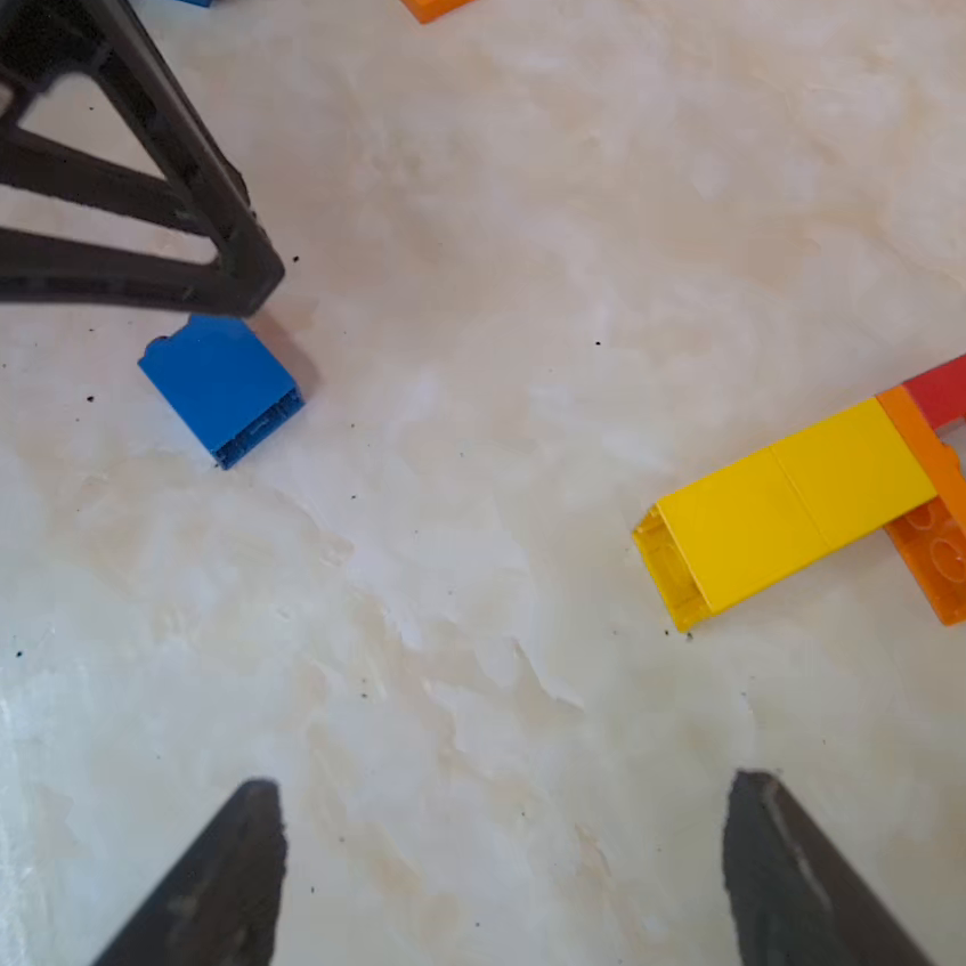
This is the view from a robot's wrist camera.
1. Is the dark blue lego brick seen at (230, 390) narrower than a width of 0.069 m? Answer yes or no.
Yes
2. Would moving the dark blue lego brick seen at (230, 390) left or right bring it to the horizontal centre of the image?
right
